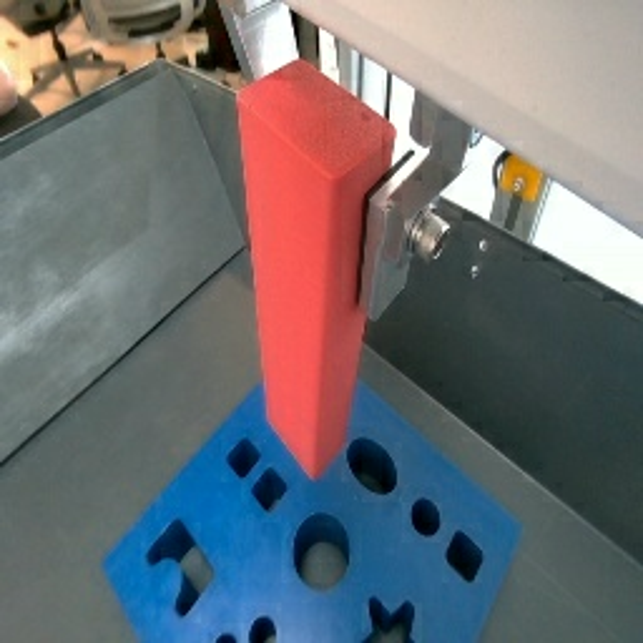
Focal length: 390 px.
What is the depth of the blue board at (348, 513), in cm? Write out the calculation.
Actual size ≈ 28.5 cm
Edge pixels: (144, 513), (506, 513)
Size in the image = 506 - 144 = 362 px
Depth = focal length * actual size / size in the image = 390 * 28.5 / 362 = 30.7 cm
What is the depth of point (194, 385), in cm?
43.8
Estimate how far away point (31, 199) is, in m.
0.433
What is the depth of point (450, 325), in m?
0.377
